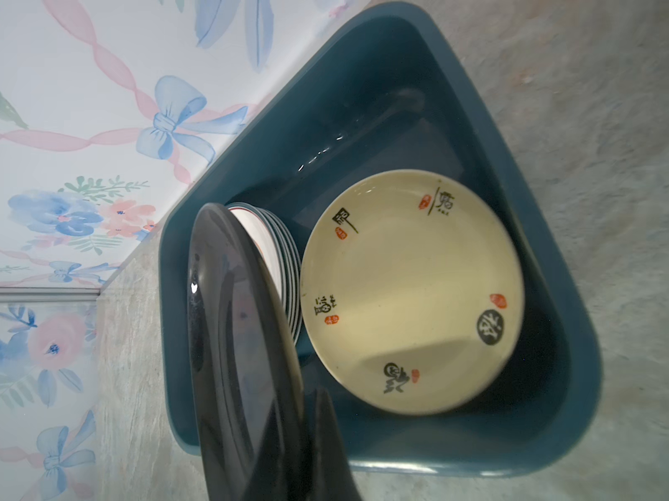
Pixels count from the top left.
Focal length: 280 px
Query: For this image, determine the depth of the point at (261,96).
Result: That's 370 mm.
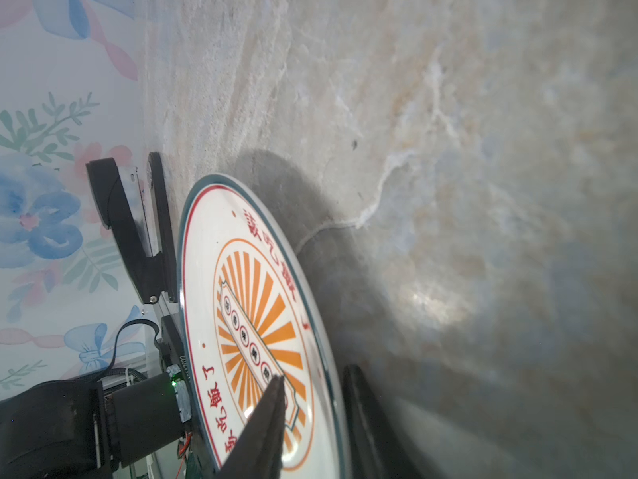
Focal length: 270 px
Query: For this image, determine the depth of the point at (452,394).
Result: That's 67 mm.
